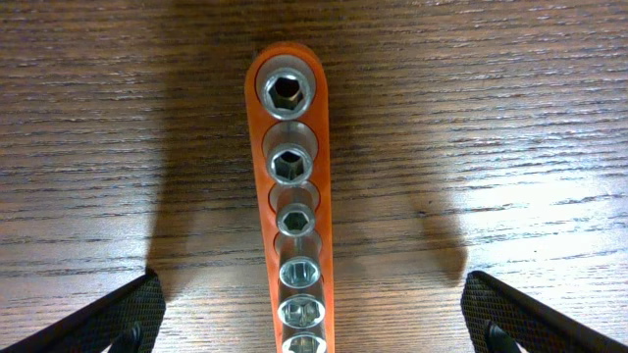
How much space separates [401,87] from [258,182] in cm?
3.9

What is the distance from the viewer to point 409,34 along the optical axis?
67mm

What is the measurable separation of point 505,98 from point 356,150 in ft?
0.121

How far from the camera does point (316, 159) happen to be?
6.7 cm

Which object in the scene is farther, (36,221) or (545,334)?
(36,221)

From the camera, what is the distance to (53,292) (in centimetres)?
9.6

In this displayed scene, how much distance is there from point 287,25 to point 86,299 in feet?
0.330

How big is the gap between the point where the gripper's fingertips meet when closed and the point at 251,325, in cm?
2.7

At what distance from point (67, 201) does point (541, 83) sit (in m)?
0.121

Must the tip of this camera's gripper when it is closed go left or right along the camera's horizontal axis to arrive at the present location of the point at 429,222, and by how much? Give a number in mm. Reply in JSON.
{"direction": "right", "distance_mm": 33}

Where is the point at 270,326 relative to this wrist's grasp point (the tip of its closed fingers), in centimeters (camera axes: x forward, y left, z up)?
(1.1, 1.4, -1.6)

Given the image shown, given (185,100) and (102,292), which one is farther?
(102,292)

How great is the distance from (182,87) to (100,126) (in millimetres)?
22

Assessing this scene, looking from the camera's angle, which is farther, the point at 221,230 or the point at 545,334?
the point at 221,230

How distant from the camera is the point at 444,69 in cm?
7.1

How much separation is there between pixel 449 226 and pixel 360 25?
0.059 meters

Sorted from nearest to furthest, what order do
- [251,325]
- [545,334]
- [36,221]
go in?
[545,334]
[36,221]
[251,325]

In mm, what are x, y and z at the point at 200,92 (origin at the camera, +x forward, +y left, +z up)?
(72, 26, 19)

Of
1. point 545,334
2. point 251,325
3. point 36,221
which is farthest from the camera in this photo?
point 251,325

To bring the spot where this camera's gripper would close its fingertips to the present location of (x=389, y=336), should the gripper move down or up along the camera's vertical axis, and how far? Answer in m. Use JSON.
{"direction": "down", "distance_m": 0.022}

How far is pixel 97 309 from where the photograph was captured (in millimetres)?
69

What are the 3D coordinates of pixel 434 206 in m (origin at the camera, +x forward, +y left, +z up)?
(0.087, -0.033, -0.008)

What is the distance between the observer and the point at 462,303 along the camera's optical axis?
9.7 cm

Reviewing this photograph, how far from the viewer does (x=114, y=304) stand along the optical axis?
7.3 cm

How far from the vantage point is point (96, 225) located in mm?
86

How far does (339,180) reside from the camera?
8.3 centimetres

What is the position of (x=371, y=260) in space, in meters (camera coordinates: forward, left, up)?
(0.095, -0.017, -0.025)
